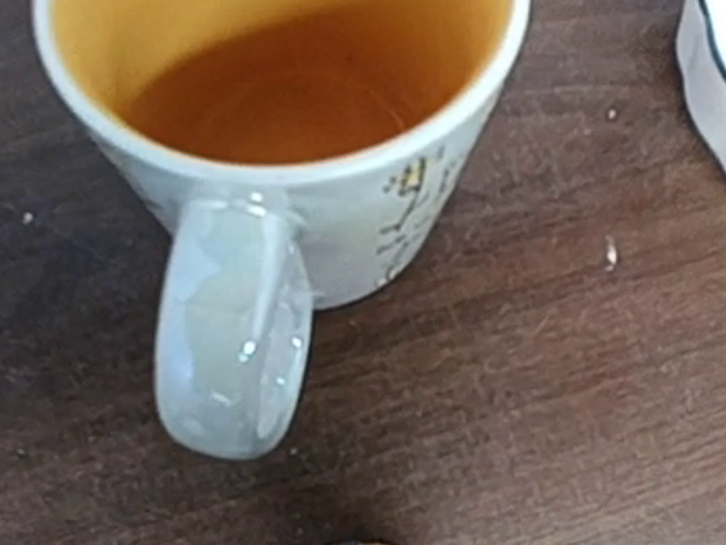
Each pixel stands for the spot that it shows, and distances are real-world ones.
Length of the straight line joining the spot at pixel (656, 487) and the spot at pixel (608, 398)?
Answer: roughly 3.5 cm
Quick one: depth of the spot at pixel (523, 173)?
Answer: roughly 23.5 cm
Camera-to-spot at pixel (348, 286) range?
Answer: roughly 19.1 cm
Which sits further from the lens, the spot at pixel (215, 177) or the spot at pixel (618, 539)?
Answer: the spot at pixel (618, 539)
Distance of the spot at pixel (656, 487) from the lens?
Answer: roughly 21.3 cm
